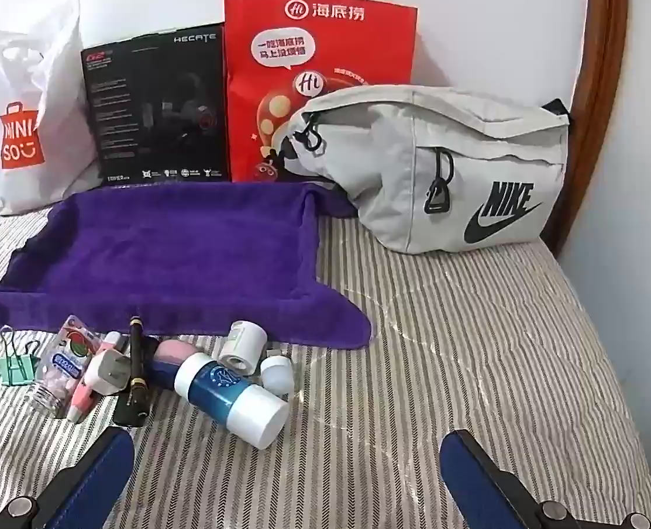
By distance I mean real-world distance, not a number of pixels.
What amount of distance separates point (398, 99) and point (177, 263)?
0.271m

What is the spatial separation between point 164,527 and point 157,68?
50.1 cm

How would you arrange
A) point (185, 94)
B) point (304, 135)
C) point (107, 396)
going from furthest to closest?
point (185, 94) > point (304, 135) > point (107, 396)

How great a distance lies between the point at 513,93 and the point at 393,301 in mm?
451

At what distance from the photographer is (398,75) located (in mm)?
406

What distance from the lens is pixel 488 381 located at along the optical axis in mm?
273

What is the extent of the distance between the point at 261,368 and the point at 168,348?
7.5 cm

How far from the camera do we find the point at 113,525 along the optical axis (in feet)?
0.490

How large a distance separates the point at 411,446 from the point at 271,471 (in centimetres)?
9.9

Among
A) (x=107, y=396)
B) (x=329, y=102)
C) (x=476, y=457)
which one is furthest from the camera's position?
(x=329, y=102)

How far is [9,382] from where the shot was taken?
8.31 inches

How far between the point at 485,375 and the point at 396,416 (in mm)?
95

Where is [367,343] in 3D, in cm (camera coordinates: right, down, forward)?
(3.5, 6.3, 28.7)

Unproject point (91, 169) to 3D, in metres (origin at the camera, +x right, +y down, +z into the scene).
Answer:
(-0.359, -0.166, 0.469)

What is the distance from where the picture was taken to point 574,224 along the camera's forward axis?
0.553 m

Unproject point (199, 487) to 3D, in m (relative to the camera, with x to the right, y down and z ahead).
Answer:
(-0.077, 0.137, 0.182)

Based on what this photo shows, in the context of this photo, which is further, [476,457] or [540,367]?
[540,367]

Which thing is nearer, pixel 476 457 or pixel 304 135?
pixel 476 457

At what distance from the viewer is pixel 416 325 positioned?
0.316 metres

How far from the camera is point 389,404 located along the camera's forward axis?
249 mm

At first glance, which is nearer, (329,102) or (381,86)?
(381,86)

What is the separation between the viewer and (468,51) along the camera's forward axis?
46.8cm

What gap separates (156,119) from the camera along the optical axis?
43.6 cm
